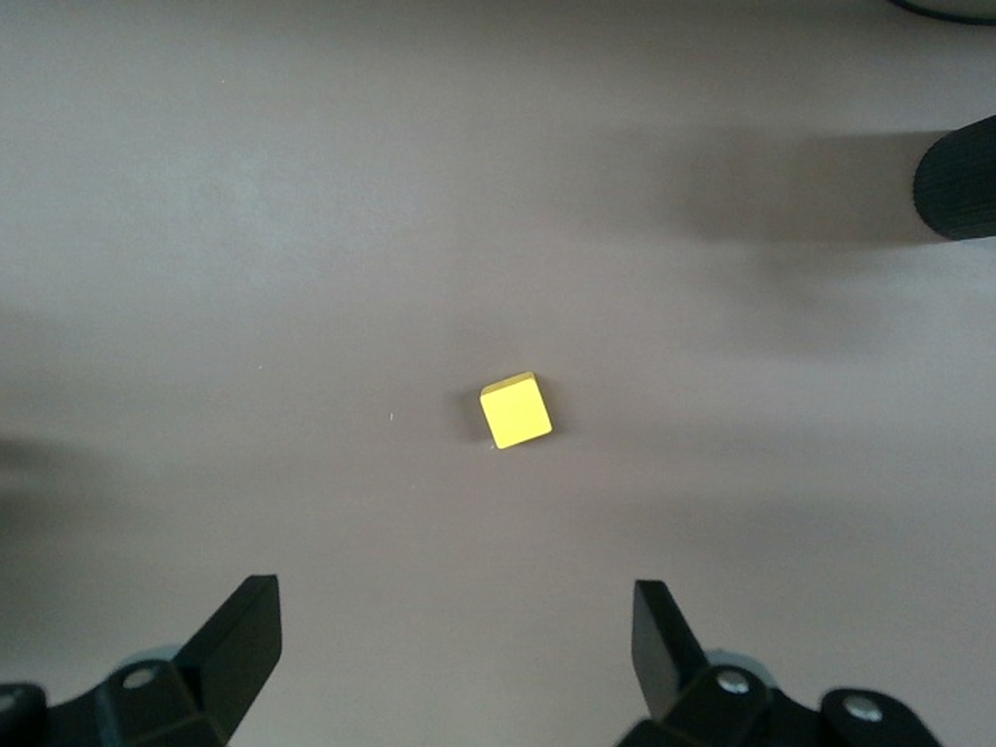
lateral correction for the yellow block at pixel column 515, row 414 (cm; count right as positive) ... 2.6
